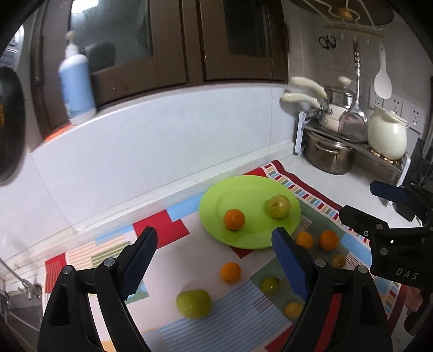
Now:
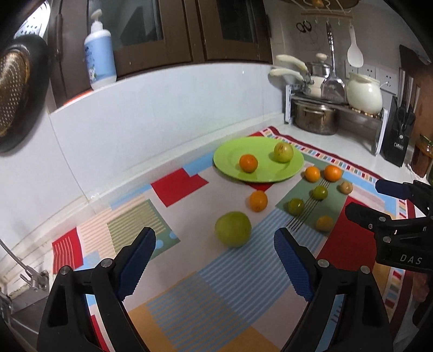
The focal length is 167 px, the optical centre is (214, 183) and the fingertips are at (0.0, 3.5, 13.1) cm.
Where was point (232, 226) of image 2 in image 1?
[187, 306]
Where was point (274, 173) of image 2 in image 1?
[262, 233]
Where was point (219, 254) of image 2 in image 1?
[179, 317]
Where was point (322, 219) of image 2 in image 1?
[292, 306]
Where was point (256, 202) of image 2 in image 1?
[227, 274]
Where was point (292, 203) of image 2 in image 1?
[265, 283]
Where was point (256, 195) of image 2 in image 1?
[229, 266]
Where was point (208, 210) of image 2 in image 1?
[181, 268]
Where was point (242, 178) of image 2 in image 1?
[222, 239]
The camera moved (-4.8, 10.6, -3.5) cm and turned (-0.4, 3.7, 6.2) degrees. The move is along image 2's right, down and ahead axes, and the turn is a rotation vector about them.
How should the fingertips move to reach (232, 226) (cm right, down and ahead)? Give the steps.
In image 1: (187, 306)
Lens distortion: too large to triangulate
Depth by eye ≈ 20.3 cm
Right of the camera ≈ 2.2 cm
Down from the camera ≈ 5.4 cm
From the fingertips = (right, down, depth) − fingertips = (2.2, 5.4, 20.3) − (0.0, 3.5, 13.1) = (2.2, 1.9, 7.2) cm
Between the fingers? no
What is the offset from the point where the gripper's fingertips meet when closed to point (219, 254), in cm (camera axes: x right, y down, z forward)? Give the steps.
In image 1: (179, 317)
Lens distortion: too large to triangulate
Depth by eye ≈ 21.8 cm
Right of the camera ≈ 0.6 cm
Down from the camera ≈ 9.9 cm
From the fingertips = (right, down, depth) − fingertips = (0.6, 9.9, 21.8) − (0.0, 3.5, 13.1) = (0.6, 6.4, 8.7) cm
Between the fingers? no
